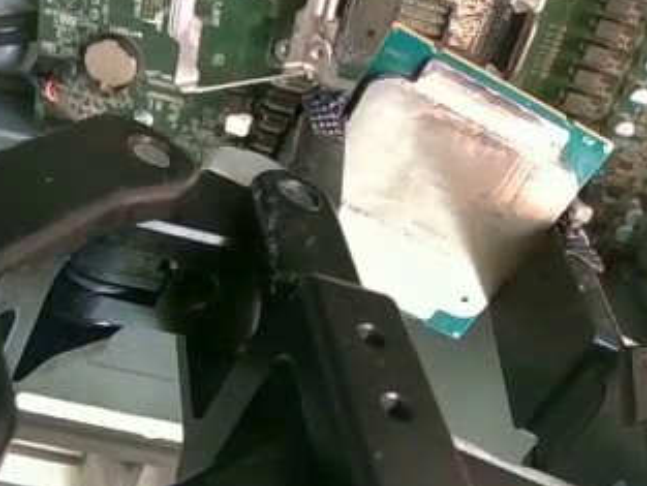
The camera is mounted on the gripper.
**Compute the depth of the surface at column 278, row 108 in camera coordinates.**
0.34 m

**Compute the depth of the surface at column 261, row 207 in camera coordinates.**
0.11 m

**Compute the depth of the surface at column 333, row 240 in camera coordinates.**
0.11 m

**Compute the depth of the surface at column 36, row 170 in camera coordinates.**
0.09 m

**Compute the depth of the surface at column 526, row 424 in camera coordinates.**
0.13 m

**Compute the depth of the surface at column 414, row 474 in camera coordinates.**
0.07 m

